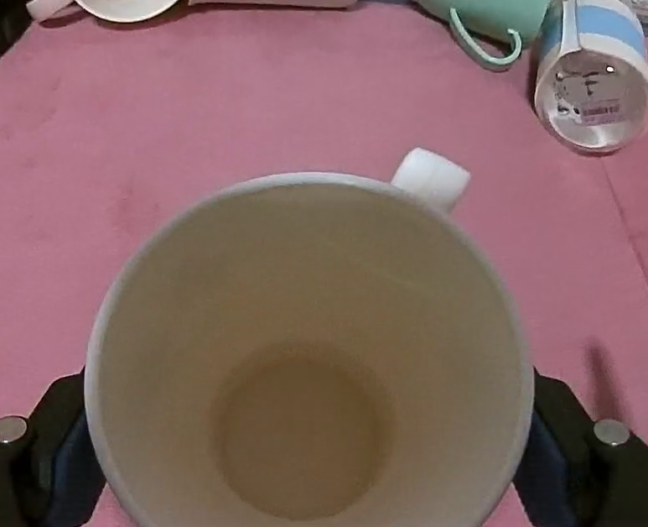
Verify: the spot at (78, 310) has smaller depth from the camera than the spot at (508, 172). Write 1 for yes and 0 for no. 1
Need depth of the spot at (510, 255) from the camera. Answer in millimetres. A rough figure will do. Digits only. 244
The spot at (510, 255) to the spot at (313, 164), how far? Answer in millimetres. A rough figure will do. Digits only. 108
does the spot at (504, 86) sit further than 170 mm away from the lens
Write 1 for yes and 0 for no. 1
Estimate the distance that separates the spot at (182, 70) and the spot at (78, 310). Answer in millimetres. A rough figure will do. Digits only. 146
is the spot at (147, 114) further away than 200 mm from cam
Write 1 for yes and 0 for no. 1
How far is the spot at (508, 172) to the spot at (147, 114)? Answer in millimetres. A rough figure will do. Digits only. 196
